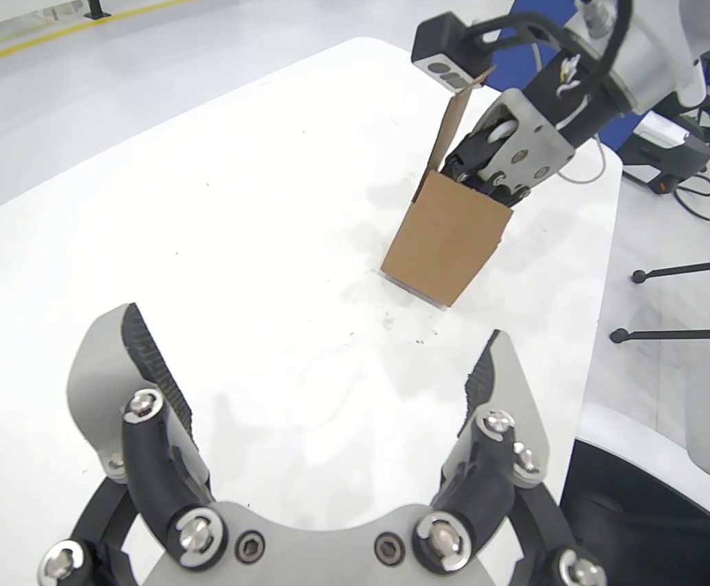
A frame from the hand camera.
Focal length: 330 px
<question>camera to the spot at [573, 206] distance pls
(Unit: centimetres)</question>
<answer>52.3 cm</answer>
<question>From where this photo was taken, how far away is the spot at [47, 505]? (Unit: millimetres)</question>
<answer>171 mm</answer>
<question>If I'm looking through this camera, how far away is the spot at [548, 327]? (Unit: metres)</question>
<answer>0.369 m</answer>
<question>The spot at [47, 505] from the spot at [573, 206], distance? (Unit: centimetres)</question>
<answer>68.4 cm</answer>
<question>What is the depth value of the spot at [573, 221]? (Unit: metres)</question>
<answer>0.501 m</answer>
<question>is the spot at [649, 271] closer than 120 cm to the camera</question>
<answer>nope</answer>
